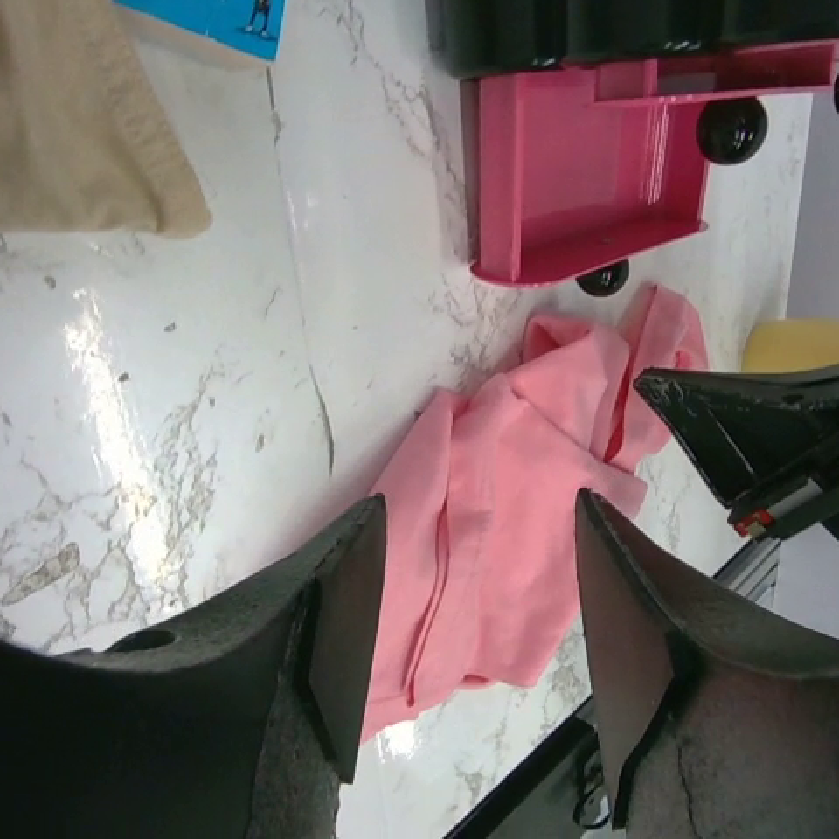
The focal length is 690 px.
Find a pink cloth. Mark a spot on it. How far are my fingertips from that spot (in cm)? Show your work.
Where the fingertips would meet: pixel (478, 507), depth ≈ 14.9 cm
Pink cloth: pixel (481, 603), depth ≈ 36.5 cm
Ahead = object depth − fingertip depth = 36.5 − 14.9 = 21.6 cm
Right of the fingertips ≈ -0.1 cm
Down from the fingertips ≈ 7.8 cm
Total distance = √(ahead² + right² + down²) = √(21.6² + (-0.1)² + 7.8²) = 23.0 cm
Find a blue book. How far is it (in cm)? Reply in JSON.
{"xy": [243, 27], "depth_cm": 20.1}
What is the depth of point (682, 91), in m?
0.239
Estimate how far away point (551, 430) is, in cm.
35.9
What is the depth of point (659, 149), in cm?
40.9
